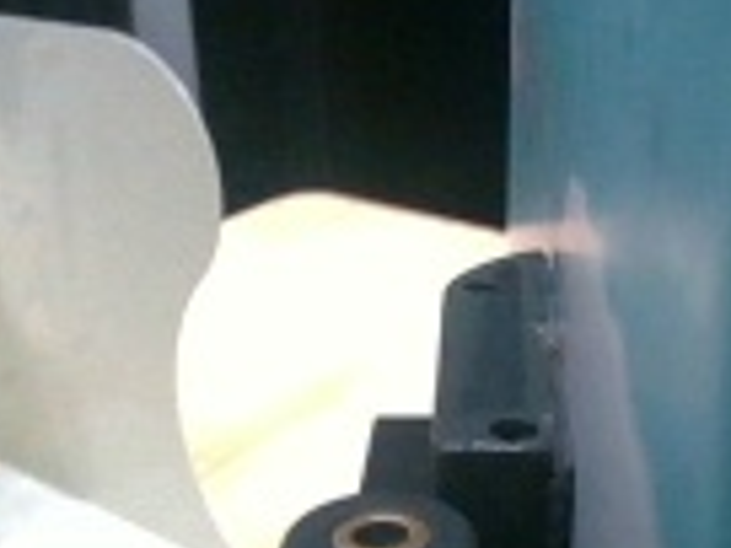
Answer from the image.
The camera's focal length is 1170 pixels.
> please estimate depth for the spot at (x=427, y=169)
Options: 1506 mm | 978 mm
1506 mm
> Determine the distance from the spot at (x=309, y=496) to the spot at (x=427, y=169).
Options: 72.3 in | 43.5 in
43.5 in
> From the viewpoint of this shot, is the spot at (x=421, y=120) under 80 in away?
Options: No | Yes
Yes
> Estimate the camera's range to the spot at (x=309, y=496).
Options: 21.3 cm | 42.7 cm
42.7 cm
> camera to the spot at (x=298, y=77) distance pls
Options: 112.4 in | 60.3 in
60.3 in
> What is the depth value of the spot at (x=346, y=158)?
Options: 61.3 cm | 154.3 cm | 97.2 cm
154.3 cm
